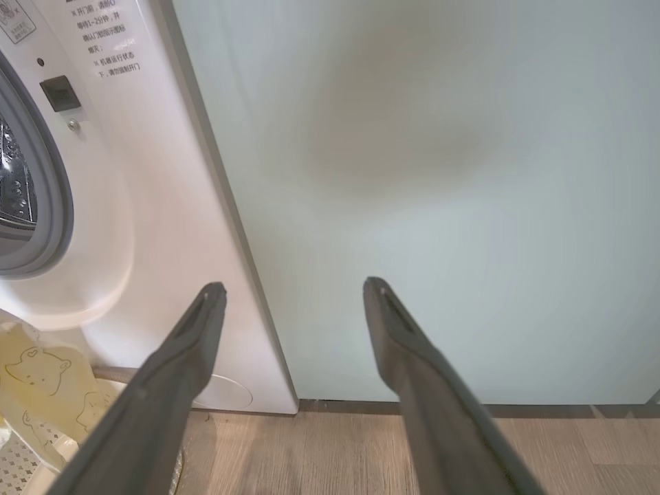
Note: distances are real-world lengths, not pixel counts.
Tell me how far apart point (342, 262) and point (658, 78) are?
22.2cm

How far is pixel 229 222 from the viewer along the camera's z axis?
26.4 centimetres

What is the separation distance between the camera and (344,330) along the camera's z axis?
0.346 m

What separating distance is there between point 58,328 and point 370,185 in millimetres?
418

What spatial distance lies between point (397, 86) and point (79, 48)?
19.1 cm

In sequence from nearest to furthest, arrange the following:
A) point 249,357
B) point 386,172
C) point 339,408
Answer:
point 386,172
point 249,357
point 339,408

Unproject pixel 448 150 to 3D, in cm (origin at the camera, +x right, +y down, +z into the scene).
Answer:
(7.5, -6.2, 22.0)

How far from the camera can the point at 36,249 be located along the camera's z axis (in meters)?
0.320

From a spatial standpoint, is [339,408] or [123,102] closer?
[123,102]

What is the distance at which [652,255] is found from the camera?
0.880ft

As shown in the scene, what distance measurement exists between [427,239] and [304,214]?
0.097 metres

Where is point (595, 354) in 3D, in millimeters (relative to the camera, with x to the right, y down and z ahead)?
(265, 107, 352)

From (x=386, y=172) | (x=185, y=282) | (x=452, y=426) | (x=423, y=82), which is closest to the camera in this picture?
(x=452, y=426)

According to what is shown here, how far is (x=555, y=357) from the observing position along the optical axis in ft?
1.177

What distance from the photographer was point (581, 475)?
1.417 ft

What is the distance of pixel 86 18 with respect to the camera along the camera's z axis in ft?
0.568

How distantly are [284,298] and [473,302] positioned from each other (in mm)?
170

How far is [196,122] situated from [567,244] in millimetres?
282

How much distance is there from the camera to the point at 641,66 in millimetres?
186

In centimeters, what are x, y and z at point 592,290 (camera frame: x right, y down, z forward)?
(21.9, 3.6, 29.5)

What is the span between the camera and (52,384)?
26.5 centimetres

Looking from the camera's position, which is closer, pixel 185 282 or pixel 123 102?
pixel 123 102

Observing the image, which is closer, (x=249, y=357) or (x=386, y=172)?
(x=386, y=172)
